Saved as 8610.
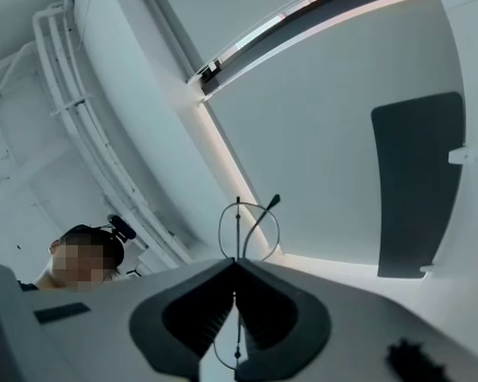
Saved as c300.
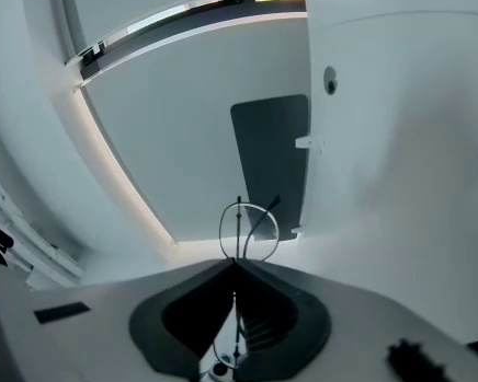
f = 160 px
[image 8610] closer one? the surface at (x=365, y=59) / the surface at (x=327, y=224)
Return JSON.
{"estimate": "surface at (x=365, y=59)"}

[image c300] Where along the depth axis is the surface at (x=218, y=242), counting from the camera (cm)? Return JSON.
{"estimate_cm": 133.1}

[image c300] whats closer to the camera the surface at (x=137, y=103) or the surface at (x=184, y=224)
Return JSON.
{"estimate": "surface at (x=137, y=103)"}

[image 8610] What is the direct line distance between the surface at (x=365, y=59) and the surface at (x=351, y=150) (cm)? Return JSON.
{"estimate_cm": 34.4}

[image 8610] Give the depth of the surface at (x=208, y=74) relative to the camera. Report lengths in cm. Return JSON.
{"estimate_cm": 82.4}

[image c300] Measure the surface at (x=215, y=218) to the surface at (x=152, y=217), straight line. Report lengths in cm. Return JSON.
{"estimate_cm": 49.3}

